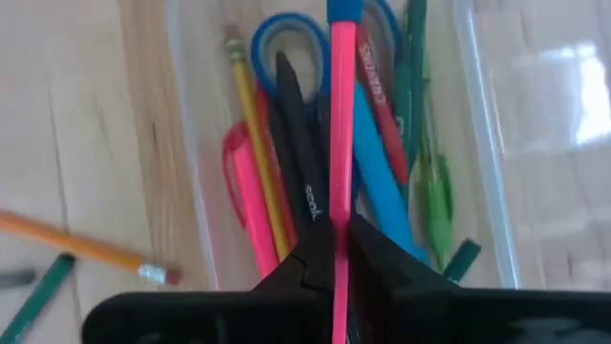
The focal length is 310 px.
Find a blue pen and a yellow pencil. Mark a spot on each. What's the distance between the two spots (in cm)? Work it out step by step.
Blue pen: pixel (376, 175), depth ≈ 14.9 cm
Yellow pencil: pixel (234, 41), depth ≈ 16.7 cm
Difference in the image plane ≈ 10.2 cm
Depth difference = 16.7 − 14.9 = 1.8 cm
Distance = √(difference in the image plane² + depth difference²) = √(10.2² + 1.8²) = 10.4 cm
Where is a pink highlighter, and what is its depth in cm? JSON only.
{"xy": [236, 142], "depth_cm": 15.7}
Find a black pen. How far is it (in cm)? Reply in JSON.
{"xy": [291, 100], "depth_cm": 15.3}
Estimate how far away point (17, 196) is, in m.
0.169
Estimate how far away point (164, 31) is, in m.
0.169
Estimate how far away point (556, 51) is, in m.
0.166
